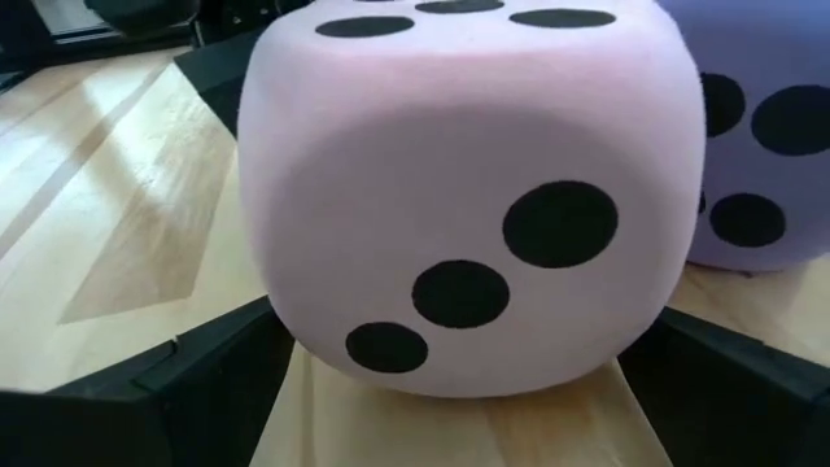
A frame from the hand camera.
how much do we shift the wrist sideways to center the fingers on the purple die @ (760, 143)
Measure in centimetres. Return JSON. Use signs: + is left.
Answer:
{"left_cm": -7.1}
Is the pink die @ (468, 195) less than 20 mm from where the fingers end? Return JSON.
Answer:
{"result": false}
